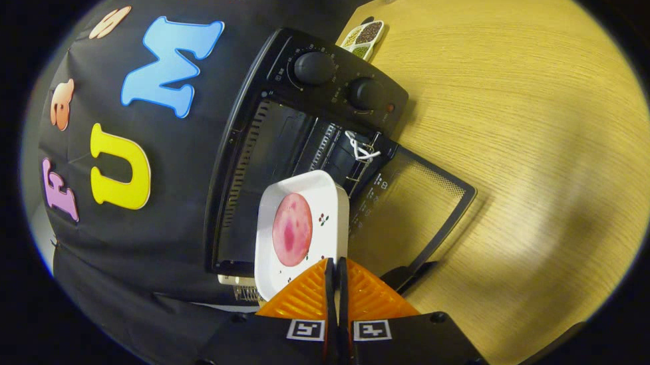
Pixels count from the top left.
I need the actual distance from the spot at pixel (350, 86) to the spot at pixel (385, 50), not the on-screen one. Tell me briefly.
They're about 8.5 inches apart.

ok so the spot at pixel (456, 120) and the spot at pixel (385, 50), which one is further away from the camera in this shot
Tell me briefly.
The spot at pixel (385, 50) is the more distant one.

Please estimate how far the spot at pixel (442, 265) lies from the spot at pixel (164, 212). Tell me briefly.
I'd say 31.4 inches.

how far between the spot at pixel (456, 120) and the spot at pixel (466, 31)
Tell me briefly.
Close to 6.9 inches.

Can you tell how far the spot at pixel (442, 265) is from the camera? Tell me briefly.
Maybe 6.4 inches.

